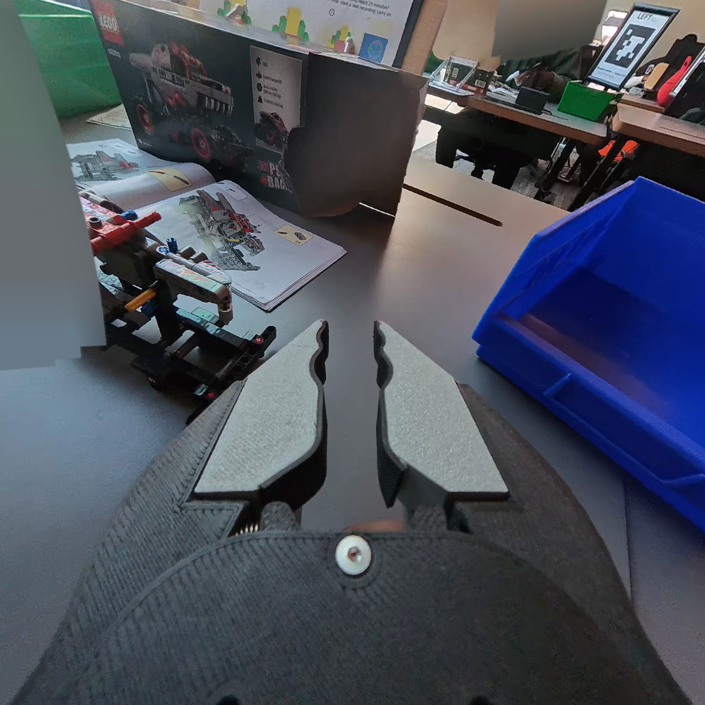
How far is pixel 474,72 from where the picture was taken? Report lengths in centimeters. 134.7
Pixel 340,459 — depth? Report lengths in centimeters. 17.7
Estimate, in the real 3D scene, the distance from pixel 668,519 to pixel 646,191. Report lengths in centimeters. 32.6
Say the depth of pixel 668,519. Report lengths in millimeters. 186
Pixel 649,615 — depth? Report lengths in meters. 0.152
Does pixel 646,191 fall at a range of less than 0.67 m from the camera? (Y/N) Y
